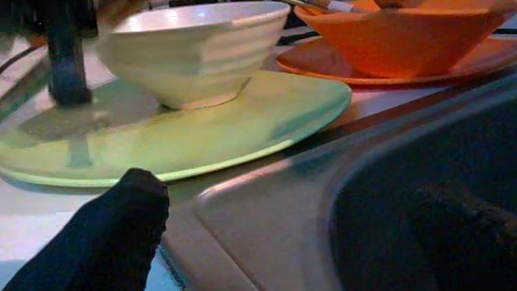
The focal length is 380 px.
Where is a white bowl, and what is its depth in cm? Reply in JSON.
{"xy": [192, 49], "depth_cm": 23.2}
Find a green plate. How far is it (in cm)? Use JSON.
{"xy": [202, 125], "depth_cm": 24.3}
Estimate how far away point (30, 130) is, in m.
0.26
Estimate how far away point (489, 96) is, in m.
0.28
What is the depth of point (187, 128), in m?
0.24
